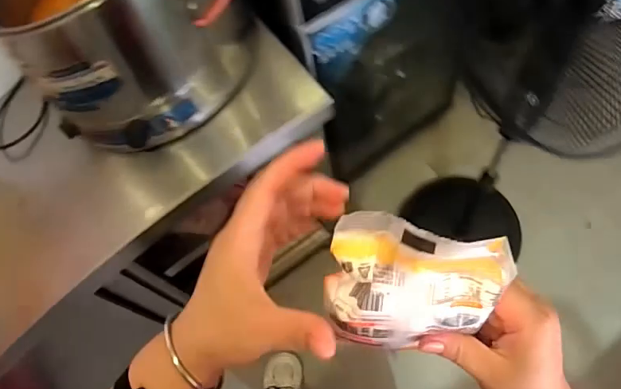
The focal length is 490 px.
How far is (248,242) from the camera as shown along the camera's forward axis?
28.9 centimetres

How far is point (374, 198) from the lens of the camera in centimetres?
156.0

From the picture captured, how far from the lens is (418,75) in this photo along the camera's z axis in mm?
1536

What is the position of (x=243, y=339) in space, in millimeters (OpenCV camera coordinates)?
(-40, 82, 272)

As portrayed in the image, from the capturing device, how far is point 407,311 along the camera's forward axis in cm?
26.0

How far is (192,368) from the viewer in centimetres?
29.1

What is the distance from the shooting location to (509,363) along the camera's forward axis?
290 millimetres

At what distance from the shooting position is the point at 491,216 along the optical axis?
142.6 cm

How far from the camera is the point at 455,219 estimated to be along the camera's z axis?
1456mm

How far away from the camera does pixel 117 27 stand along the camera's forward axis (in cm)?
75.1
